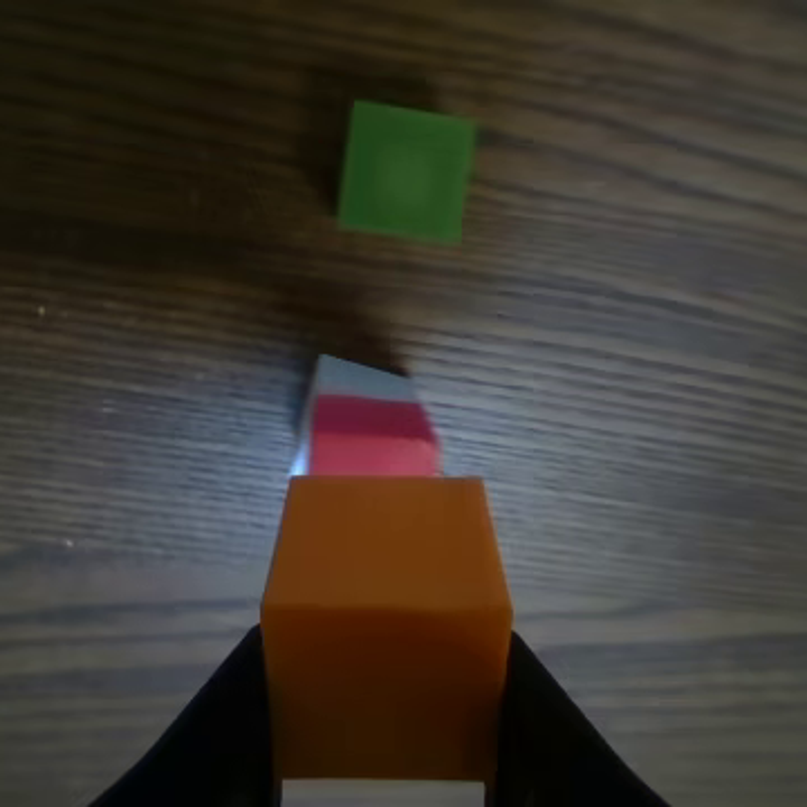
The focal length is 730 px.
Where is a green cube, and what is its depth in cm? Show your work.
Pixel: (413, 146)
Edge pixels: (397, 234), (416, 110)
Span in pixels = √((416 − 397)² + (234 − 110)²) = 125 px
Real span ≈ 2.5 cm
Distance from the camera = focal length × real span / span in pixels = 730 × 2.5 / 125 = 14.6 cm
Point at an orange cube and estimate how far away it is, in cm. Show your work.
Pixel: (386, 592)
Edge pixels: (263, 628), (509, 628)
Span in pixels = 509 − 263 = 246 px
Real span ≈ 2.7 cm
Distance from the camera = focal length × real span / span in pixels = 730 × 2.7 / 246 = 8.0 cm
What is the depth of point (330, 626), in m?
0.08
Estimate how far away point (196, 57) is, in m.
0.17
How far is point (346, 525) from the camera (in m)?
0.09
